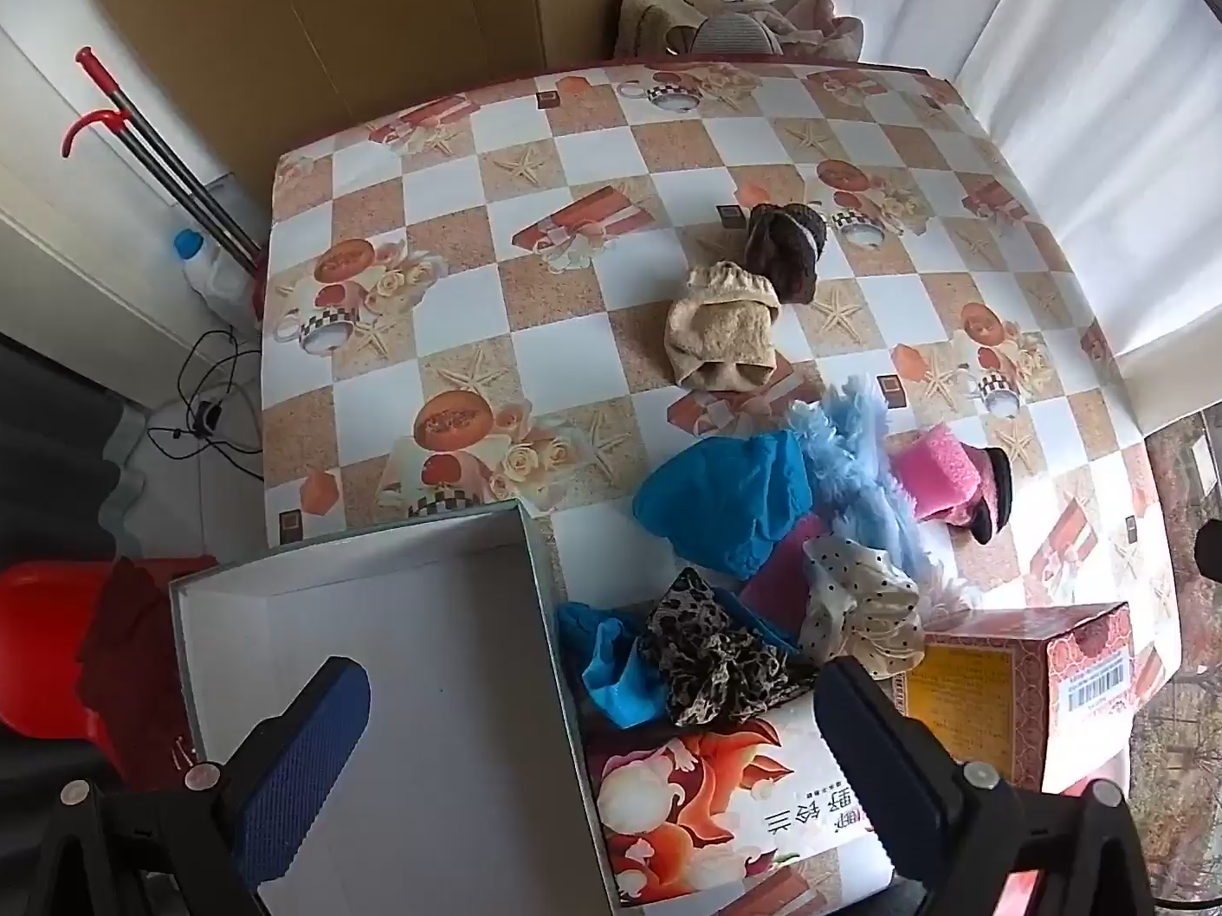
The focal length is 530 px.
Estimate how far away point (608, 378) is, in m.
0.334
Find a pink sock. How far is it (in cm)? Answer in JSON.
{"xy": [951, 474], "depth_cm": 25.3}
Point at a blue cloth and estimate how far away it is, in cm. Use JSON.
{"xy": [726, 500], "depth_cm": 25.0}
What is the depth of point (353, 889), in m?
0.273
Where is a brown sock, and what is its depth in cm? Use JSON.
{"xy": [786, 249], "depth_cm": 29.1}
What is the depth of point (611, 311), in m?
0.342
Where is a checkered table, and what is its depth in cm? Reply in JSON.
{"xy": [449, 310], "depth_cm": 34.5}
